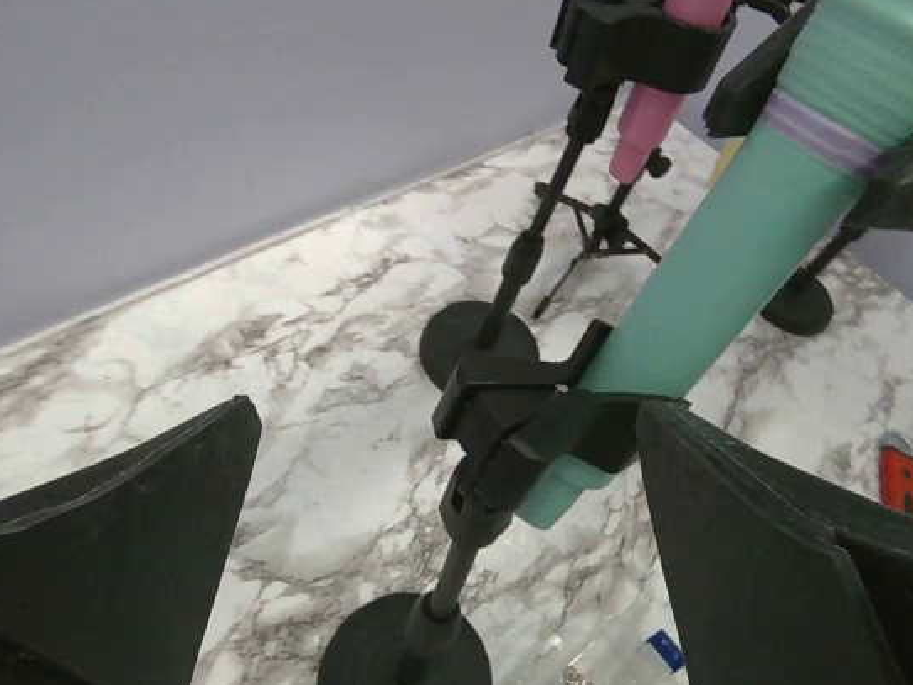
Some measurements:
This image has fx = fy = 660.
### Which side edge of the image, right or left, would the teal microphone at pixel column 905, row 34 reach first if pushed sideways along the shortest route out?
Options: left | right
right

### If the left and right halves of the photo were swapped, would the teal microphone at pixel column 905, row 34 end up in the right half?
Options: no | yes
no

